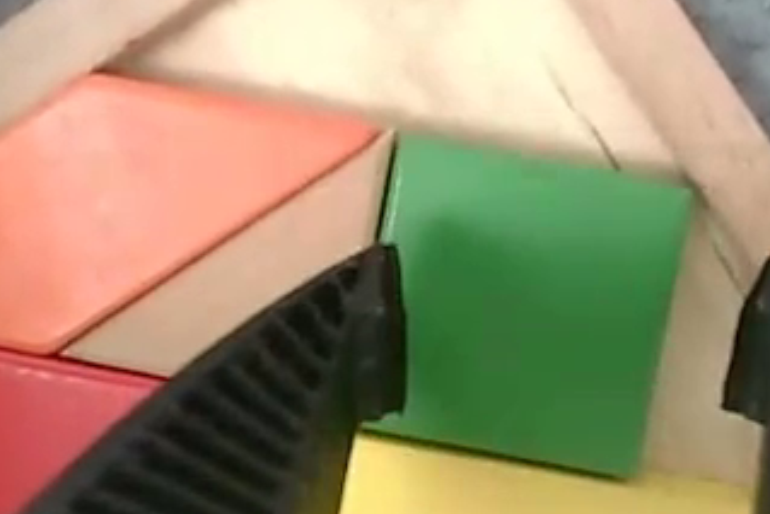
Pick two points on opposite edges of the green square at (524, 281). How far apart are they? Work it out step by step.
Real size ≈ 4.1 cm
Opposite edges: (493, 454), (547, 157)
Size in the image = sqrt((547 - 493)^2 + (454 - 157)^2) = 302 px
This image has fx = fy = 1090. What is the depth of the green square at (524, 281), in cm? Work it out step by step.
Depth = focal length * real size / size in the image = 1090 * 4.1 / 302 = 14.8 cm
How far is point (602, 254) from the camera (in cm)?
14.6
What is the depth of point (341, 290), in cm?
12.0
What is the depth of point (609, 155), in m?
0.154
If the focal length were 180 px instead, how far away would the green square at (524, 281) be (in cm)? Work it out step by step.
Depth = focal length * real size / size in the image = 180 * 4.1 / 302 = 2.4 cm
